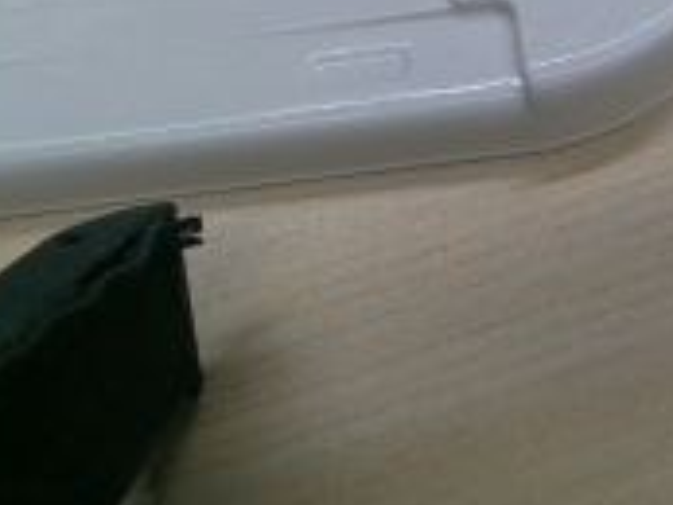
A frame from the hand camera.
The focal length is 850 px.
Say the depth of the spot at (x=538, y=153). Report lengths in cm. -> 10.7 centimetres
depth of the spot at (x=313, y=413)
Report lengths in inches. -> 4.0 inches
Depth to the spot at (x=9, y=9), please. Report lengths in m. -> 0.122 metres
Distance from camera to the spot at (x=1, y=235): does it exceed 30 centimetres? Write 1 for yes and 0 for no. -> 0
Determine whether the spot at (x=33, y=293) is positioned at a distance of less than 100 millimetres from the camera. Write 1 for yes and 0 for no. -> 1
